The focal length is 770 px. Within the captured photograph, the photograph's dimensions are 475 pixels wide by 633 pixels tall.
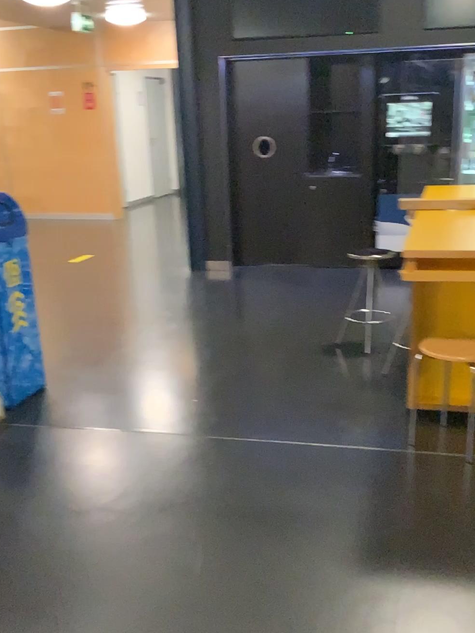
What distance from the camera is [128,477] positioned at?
316 cm

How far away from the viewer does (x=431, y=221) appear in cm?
343

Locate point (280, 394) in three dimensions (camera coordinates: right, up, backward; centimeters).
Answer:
(23, -41, -400)

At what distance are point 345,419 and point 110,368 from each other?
5.05ft

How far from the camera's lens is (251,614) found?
7.35ft

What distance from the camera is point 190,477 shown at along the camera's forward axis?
10.3 feet

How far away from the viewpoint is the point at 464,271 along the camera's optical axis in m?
3.14

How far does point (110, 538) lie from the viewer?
2.69 m

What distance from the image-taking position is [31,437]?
3.60 meters

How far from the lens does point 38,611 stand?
2.31 m

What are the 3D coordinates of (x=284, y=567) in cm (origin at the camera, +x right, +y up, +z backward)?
(15, -82, -247)

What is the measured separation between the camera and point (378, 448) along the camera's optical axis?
3321 millimetres

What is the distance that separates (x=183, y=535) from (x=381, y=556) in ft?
2.30

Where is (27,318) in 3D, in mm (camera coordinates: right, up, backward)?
(-1086, -13, -4026)
